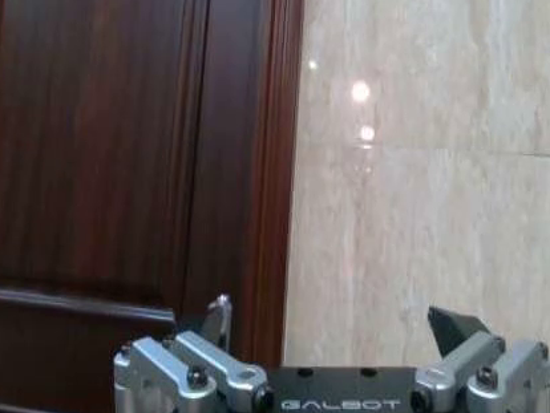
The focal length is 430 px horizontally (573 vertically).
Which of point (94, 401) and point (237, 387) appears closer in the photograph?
point (237, 387)

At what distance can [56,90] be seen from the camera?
0.790 m

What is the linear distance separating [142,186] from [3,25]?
38.0 cm

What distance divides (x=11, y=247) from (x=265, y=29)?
533 millimetres

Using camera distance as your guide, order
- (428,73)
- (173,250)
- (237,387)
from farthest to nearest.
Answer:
(173,250) → (428,73) → (237,387)

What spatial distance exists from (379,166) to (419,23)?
0.155 meters

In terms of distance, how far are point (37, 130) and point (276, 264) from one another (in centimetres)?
51.2

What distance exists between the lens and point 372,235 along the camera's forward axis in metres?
0.545

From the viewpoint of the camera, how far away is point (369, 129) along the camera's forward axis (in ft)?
1.833

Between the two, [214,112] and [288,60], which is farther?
[214,112]

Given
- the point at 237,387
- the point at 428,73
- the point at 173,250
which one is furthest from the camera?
the point at 173,250

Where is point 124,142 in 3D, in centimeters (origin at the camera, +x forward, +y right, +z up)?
(75.0, -25.4, 8.2)

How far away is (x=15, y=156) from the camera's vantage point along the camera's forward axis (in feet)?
2.612

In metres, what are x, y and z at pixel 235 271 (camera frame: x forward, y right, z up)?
(0.681, -0.059, -0.074)

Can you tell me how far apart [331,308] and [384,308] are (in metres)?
0.066

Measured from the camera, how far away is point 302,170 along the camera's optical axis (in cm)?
57.5

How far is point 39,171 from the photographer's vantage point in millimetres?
782

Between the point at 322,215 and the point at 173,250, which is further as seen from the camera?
the point at 173,250

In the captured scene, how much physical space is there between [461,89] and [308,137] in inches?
7.99

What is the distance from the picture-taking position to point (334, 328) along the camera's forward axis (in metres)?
0.546

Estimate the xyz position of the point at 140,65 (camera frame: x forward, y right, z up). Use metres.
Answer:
(0.756, -0.231, 0.183)

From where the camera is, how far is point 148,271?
0.717 meters

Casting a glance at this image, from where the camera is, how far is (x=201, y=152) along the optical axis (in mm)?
715
